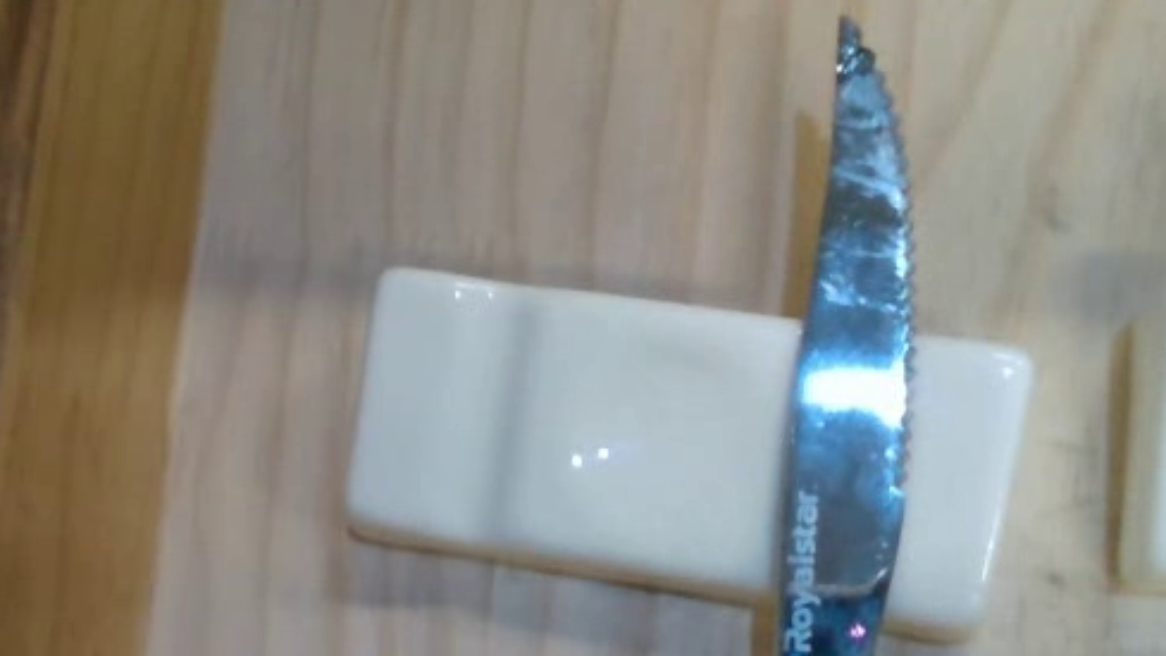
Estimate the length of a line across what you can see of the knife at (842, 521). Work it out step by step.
Real size: about 1.7 cm
Edge pixels: (783, 517), (902, 525)
Apparent size = sqrt((902 - 783)^2 + (525 - 517)^2) = 119 px
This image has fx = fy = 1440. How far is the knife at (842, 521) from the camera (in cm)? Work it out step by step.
Distance = focal length * real size / apparent size = 1440 * 1.7 / 119 = 20.6 cm
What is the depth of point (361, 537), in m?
0.250
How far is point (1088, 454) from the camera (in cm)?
23.0
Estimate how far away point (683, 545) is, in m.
0.226
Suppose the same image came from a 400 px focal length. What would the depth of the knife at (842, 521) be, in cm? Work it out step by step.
Distance = focal length * real size / apparent size = 400 * 1.7 / 119 = 5.7 cm
